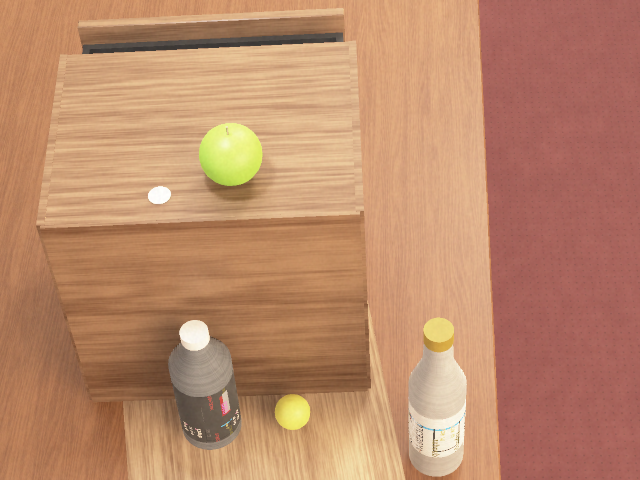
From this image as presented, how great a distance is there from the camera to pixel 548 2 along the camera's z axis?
3130 mm

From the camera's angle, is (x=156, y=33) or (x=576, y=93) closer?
(x=156, y=33)

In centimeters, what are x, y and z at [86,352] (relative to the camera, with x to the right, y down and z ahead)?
(-25.6, 12.4, 160.7)

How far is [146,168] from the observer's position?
4.881 ft

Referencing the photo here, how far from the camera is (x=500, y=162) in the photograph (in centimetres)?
284.3

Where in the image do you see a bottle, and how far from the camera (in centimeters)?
[437, 404], 149.1 centimeters

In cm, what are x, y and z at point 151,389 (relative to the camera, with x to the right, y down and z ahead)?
(-19.2, 17.0, 166.5)

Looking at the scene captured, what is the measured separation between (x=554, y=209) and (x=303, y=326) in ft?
4.197

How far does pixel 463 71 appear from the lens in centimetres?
199.9

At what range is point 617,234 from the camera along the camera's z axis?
2.714 meters

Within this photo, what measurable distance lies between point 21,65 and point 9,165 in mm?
190

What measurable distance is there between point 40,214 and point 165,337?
217mm

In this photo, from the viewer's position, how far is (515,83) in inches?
117.28

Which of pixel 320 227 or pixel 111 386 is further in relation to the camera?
pixel 111 386

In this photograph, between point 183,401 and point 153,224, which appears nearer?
point 153,224

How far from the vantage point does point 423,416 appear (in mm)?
1514

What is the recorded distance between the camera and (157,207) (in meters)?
1.453

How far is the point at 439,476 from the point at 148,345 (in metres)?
0.349
